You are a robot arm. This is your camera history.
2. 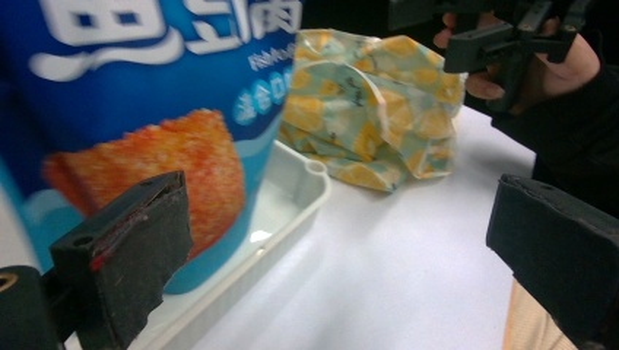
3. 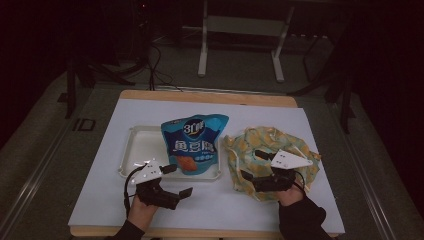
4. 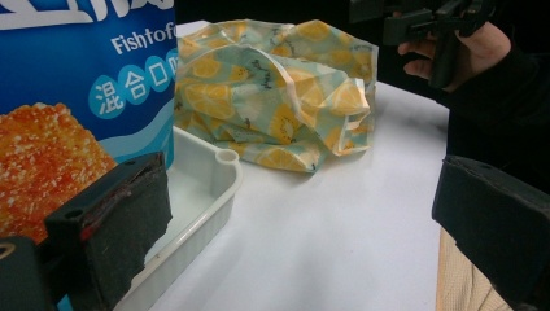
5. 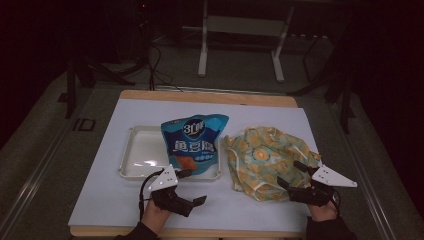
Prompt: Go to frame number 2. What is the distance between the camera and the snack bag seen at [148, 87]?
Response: The snack bag seen at [148, 87] sits about 4.2 inches away.

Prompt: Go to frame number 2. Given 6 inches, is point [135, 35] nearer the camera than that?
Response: Yes.

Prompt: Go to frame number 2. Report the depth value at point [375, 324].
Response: The camera is 7.5 inches from point [375, 324].

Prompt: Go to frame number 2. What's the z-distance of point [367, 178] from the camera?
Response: Estimated at 10.9 inches.

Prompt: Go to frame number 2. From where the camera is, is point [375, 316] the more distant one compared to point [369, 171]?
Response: No.

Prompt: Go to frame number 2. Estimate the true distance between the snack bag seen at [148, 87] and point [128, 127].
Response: Approximately 0.6 inches.

